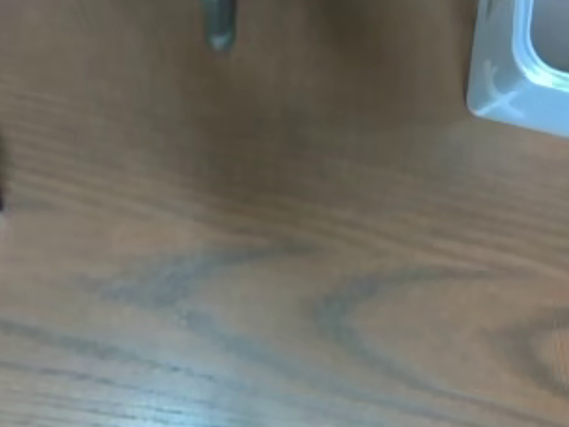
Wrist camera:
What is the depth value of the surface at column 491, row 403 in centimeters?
Approx. 32.7 cm.
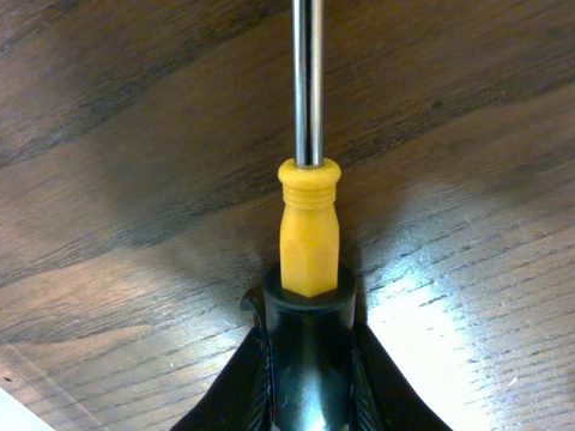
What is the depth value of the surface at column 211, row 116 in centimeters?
Approx. 7.2 cm.
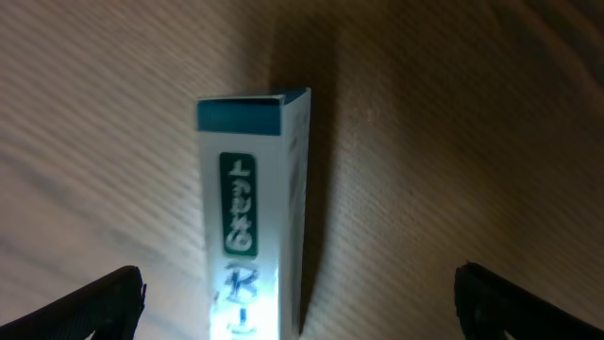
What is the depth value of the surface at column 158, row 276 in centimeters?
Approx. 17.3 cm.
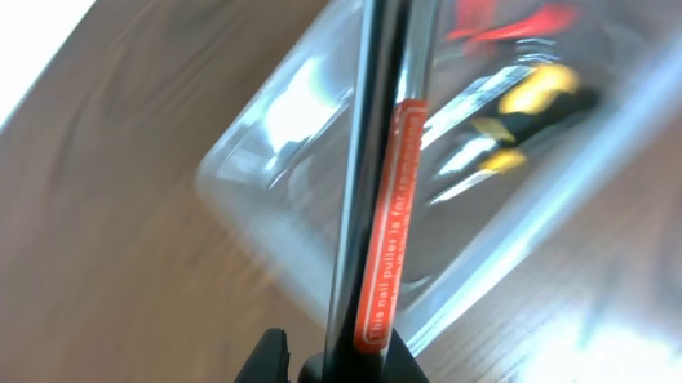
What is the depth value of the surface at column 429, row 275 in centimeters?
Approx. 33.6 cm.
